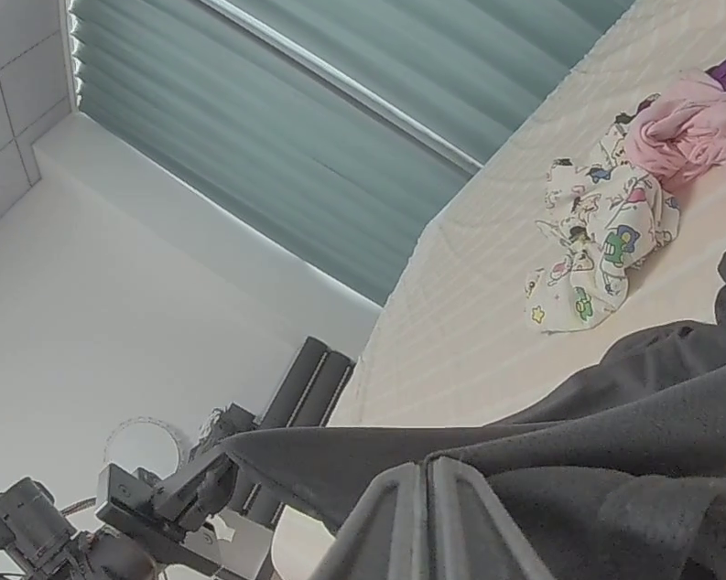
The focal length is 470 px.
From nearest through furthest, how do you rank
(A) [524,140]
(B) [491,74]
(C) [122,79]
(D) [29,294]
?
1. (A) [524,140]
2. (B) [491,74]
3. (C) [122,79]
4. (D) [29,294]

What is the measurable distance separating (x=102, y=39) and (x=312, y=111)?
1.512 metres

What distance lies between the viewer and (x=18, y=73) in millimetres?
2400

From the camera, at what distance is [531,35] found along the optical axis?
5.044 feet

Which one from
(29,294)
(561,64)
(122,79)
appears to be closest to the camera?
(561,64)

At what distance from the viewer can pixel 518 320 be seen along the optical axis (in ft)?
2.527

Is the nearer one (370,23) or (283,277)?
(370,23)

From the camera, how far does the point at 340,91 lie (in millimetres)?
2116

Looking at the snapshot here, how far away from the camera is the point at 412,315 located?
1463 mm

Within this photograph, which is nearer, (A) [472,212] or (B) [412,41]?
(A) [472,212]

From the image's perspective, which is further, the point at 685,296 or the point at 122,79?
the point at 122,79

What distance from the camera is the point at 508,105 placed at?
71.69 inches

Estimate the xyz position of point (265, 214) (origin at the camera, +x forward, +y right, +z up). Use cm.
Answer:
(317.8, -66.9, 50.0)

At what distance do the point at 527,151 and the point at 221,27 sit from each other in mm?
1701

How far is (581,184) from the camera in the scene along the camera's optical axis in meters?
0.596

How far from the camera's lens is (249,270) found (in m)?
3.235

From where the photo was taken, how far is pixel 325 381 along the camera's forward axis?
10.393 ft

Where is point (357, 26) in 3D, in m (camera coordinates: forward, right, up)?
(1.815, -0.041, 1.102)

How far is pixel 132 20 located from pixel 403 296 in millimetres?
2164

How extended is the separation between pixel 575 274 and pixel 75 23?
3275 millimetres

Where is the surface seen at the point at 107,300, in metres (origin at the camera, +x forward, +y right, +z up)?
(3.128, -1.770, -0.106)

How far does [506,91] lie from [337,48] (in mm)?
776

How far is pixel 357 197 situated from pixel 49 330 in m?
2.259
